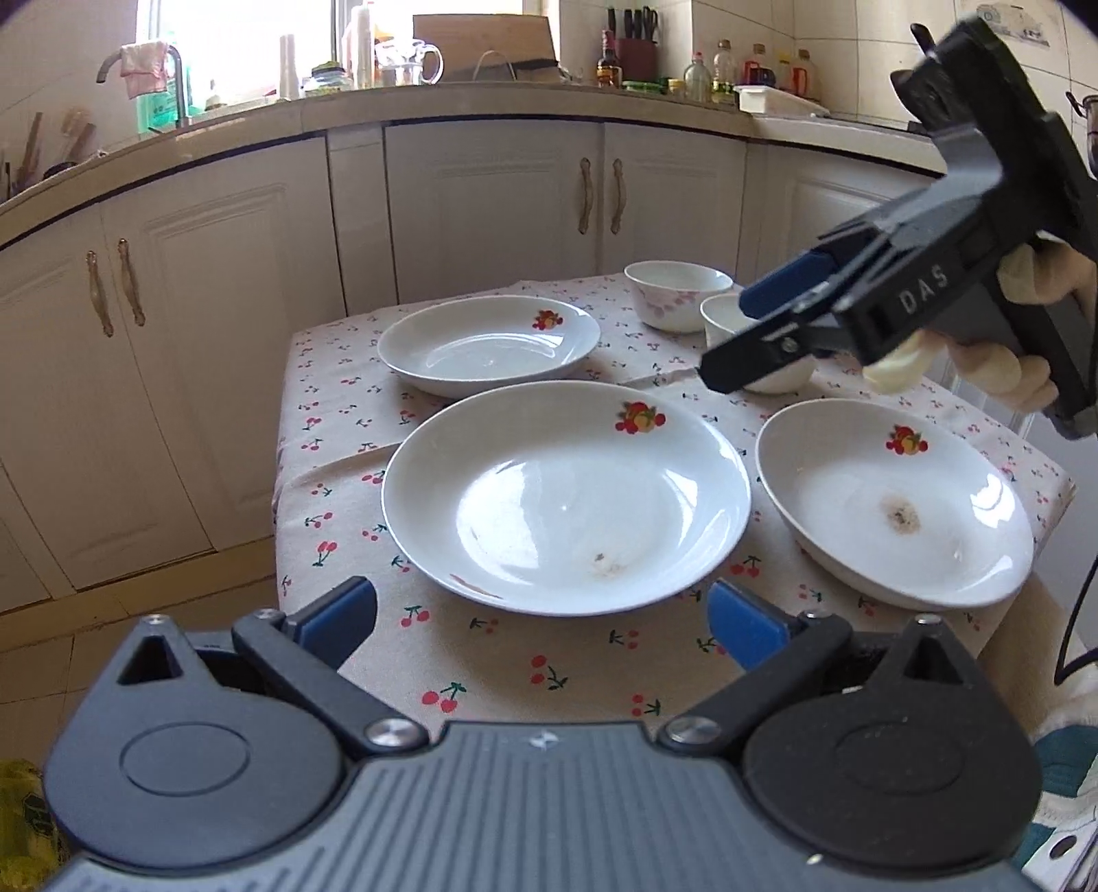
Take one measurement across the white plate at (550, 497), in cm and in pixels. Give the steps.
Actual size ≈ 17.3 cm
Opposite edges: (382, 498), (749, 498)
Apparent size = 749 − 382 = 367 px
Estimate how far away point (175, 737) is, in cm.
4.8
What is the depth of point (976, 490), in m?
0.236
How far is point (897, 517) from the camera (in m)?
0.244
